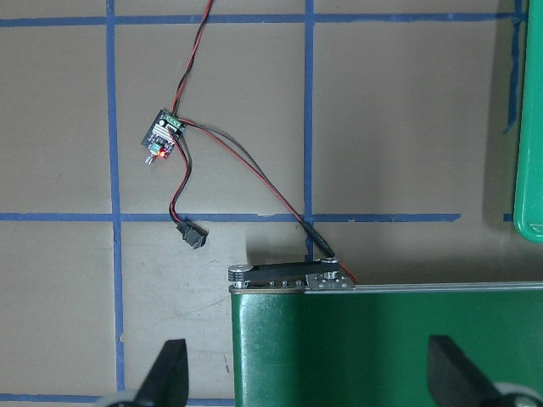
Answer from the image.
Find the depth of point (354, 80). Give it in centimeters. 47.2 cm
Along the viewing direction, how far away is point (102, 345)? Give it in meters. 0.505 m
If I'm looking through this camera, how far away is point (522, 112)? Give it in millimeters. 451 mm
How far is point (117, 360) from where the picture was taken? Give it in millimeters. 506 mm
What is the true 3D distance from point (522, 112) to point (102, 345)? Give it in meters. 0.585 m
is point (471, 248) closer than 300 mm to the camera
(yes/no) No
